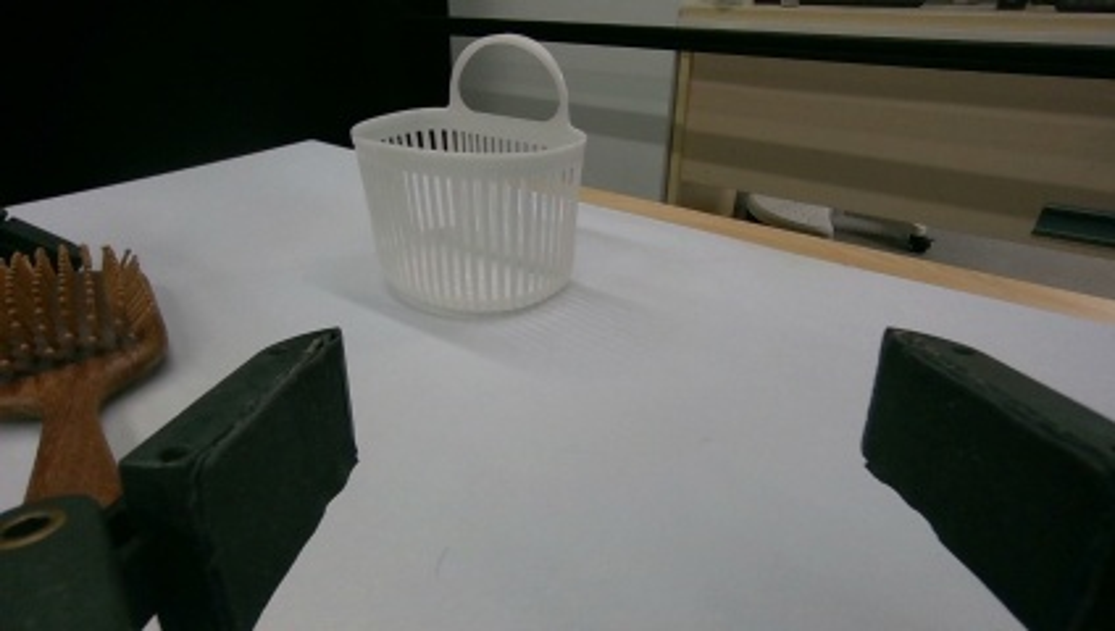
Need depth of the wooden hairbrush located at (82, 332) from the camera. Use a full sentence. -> Relative to the camera, the wooden hairbrush located at (82, 332) sits at a depth of 27.8cm.
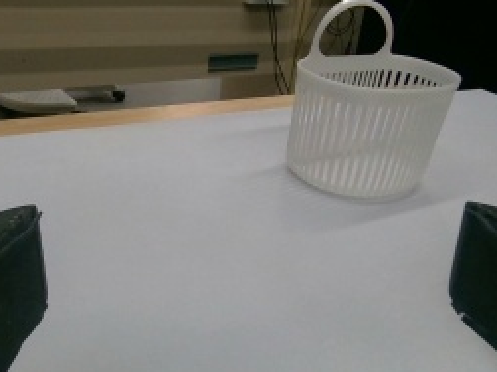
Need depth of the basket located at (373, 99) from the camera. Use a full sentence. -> Relative to the camera, the basket located at (373, 99) sits at a depth of 30.2cm.
